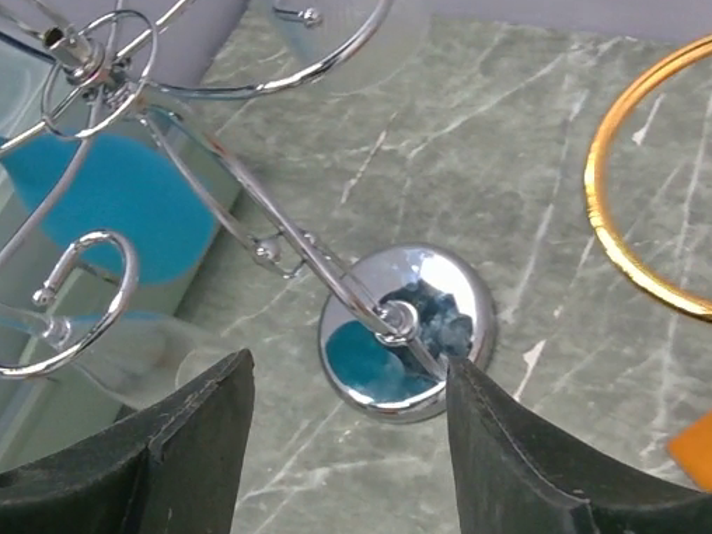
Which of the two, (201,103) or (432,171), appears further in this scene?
(201,103)

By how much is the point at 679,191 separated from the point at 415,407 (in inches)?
9.94

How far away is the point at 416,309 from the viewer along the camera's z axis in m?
0.476

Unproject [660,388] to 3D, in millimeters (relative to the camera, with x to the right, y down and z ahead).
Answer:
(204, 81, 397)

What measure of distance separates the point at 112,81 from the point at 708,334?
1.257 ft

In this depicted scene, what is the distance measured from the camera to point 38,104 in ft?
1.538

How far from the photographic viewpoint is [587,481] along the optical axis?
0.235 feet

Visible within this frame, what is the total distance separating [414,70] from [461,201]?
0.163 metres

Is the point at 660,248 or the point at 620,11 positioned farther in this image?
the point at 620,11

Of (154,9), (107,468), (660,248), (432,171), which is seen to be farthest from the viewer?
(154,9)

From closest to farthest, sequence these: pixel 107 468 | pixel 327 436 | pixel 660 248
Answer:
pixel 107 468 → pixel 660 248 → pixel 327 436

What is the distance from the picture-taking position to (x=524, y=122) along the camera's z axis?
1.723 ft

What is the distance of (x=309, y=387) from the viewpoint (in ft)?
1.678

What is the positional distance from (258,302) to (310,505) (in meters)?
0.192

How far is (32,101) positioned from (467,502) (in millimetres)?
475

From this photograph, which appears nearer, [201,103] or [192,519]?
[192,519]

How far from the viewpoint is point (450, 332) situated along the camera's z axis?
1.498 feet

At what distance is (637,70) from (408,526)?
406 mm

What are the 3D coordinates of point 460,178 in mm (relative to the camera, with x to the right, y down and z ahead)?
(91, -76, 531)

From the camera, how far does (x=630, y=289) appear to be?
0.432 metres

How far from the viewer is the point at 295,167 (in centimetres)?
62.1

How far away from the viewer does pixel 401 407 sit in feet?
1.487

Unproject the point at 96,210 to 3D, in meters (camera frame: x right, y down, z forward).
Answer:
(-0.143, -0.030, 0.337)
